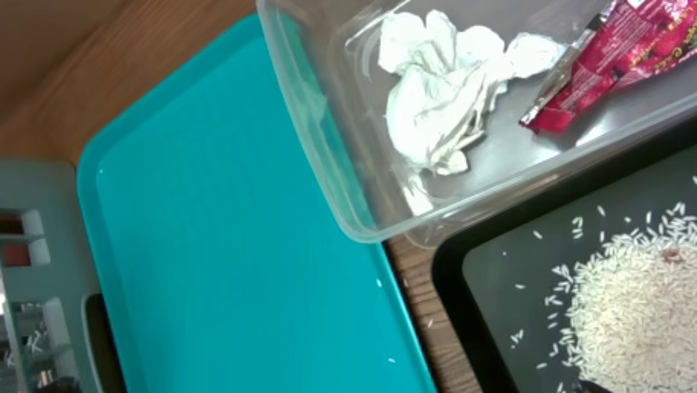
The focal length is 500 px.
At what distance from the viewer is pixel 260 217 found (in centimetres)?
42.7

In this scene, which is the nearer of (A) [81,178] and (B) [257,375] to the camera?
(B) [257,375]

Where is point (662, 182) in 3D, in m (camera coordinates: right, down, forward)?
(0.184, -0.008, 0.299)

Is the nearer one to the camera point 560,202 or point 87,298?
point 560,202

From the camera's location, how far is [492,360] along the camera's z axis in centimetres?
33.1

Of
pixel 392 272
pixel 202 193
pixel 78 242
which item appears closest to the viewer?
pixel 392 272

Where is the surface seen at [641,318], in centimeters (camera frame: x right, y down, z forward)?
(17.2, 7.2, 29.6)

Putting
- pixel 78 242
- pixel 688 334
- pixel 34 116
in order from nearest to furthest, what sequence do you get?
pixel 688 334 < pixel 78 242 < pixel 34 116

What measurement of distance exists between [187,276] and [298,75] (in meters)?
0.24

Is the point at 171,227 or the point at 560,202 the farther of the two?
the point at 171,227

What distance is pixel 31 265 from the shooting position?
1.512 ft

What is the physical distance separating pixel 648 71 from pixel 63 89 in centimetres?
58.0

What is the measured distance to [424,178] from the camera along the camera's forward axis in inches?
14.09

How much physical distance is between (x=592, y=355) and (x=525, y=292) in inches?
2.09

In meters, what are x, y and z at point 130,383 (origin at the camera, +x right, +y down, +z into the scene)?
(-0.215, 0.184, 0.467)

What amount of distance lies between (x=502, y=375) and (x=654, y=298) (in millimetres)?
102

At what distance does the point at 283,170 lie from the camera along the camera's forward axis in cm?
42.0

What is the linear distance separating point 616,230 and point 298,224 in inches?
8.97

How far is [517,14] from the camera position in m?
0.34

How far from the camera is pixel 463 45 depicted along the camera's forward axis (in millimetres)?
347

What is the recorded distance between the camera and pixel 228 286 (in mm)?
436

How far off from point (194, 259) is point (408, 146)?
241 mm

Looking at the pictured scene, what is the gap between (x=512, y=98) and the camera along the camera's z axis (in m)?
0.33
